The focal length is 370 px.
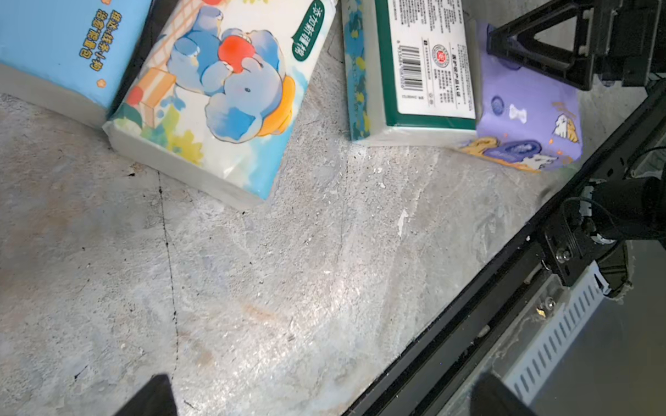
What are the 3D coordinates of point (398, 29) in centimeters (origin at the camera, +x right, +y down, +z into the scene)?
(5.0, -12.7, 27.0)

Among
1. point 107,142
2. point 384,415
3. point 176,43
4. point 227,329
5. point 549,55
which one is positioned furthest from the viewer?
point 384,415

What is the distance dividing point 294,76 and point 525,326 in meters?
0.33

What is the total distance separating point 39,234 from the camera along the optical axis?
0.21 m

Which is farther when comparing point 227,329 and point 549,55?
point 549,55

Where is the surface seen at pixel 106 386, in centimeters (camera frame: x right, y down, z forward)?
(-13.3, 9.7, 22.2)

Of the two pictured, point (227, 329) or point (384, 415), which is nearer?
point (227, 329)

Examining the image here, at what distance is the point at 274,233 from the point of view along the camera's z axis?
275 mm

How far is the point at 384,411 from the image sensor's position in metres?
0.31

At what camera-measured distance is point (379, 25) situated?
267mm

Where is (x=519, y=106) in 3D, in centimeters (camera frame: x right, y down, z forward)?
(16.4, -8.5, 32.5)

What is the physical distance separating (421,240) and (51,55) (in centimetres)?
29.0

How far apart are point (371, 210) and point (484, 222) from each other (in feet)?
0.44

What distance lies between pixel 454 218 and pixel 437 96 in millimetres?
125

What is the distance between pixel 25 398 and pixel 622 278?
23.02 inches

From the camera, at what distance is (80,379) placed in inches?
8.52

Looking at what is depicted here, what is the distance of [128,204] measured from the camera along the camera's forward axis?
0.23m

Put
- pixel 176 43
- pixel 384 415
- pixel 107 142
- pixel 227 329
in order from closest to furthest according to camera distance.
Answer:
pixel 176 43 → pixel 107 142 → pixel 227 329 → pixel 384 415

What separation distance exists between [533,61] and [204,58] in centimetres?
24.5

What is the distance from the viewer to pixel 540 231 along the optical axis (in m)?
0.40

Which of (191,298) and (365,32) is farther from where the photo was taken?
(365,32)

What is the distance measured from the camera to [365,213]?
1.026 ft

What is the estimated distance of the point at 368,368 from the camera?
12.00 inches
